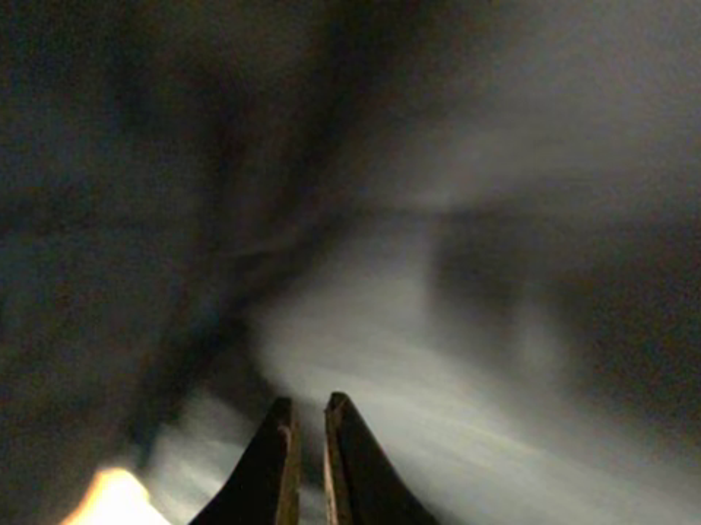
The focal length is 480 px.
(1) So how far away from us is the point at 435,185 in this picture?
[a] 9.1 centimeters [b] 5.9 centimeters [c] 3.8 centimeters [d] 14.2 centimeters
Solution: d
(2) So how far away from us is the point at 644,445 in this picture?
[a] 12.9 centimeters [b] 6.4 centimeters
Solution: a
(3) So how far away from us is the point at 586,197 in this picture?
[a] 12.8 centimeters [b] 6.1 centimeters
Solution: a
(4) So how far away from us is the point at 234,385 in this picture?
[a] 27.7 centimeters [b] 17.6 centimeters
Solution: b
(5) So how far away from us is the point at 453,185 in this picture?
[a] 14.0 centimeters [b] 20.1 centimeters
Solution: a
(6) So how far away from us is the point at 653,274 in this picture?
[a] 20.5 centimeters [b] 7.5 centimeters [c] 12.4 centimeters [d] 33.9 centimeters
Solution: c
